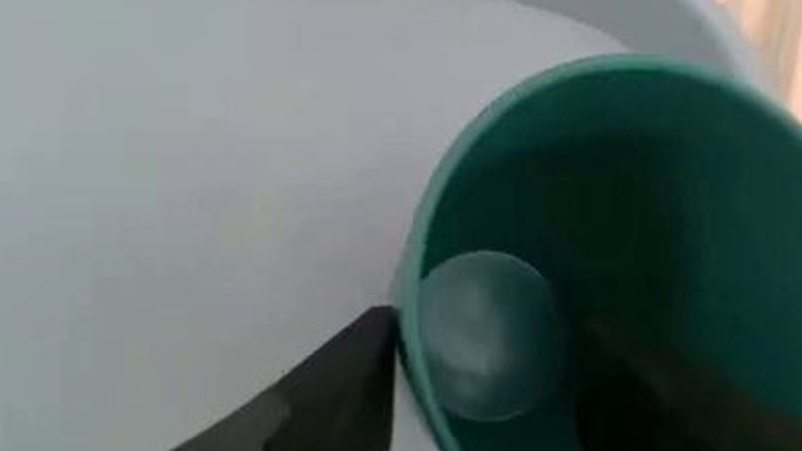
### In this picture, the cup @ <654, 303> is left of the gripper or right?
The cup @ <654, 303>? right.

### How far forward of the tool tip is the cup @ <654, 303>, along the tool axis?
Approximately 20 millimeters.

